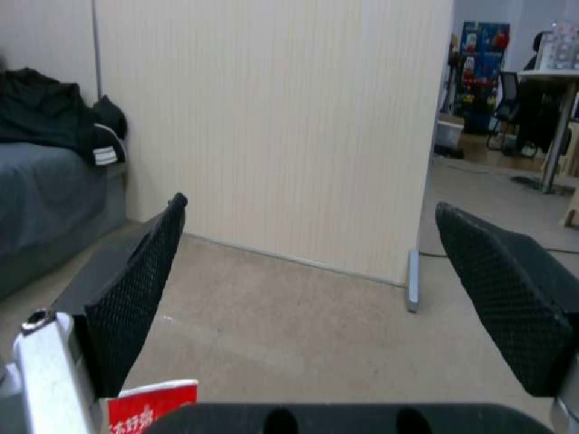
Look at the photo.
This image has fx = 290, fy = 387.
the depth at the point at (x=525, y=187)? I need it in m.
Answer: The camera is 2.360 m from the point at (x=525, y=187).
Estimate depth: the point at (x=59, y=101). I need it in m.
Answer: It's about 1.103 m away.
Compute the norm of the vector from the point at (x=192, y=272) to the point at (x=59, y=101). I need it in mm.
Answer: Around 721 mm.
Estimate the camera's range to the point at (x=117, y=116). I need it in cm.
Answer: 115.6 cm, roughly.
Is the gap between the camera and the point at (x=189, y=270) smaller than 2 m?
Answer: Yes
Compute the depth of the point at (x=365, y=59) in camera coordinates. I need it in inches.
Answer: Approximately 36.9 in.
